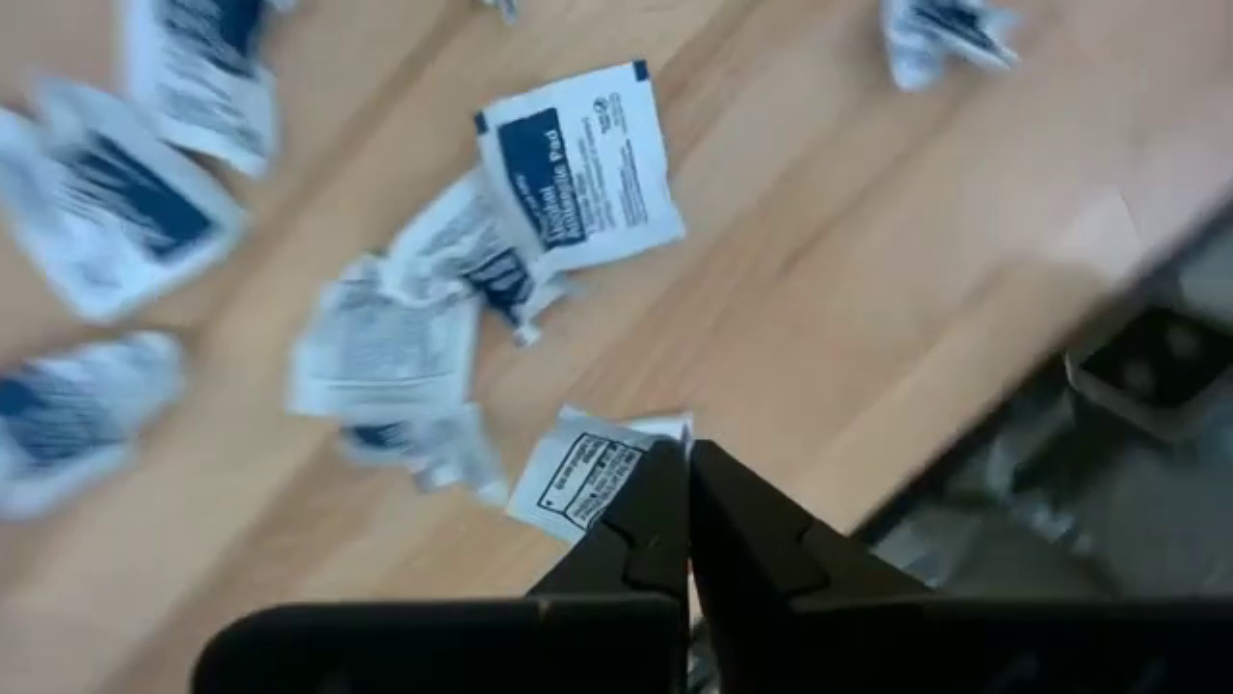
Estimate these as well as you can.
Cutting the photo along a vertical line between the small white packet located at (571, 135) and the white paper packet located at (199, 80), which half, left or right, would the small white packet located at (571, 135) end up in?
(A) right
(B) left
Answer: A
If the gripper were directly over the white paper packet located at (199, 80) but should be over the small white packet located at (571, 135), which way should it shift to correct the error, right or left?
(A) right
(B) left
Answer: A
